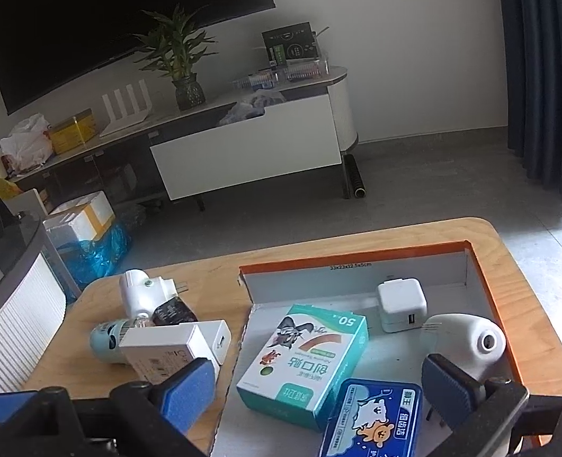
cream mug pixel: no cream mug visible
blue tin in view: YES
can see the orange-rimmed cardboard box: YES
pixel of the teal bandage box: (x=302, y=362)
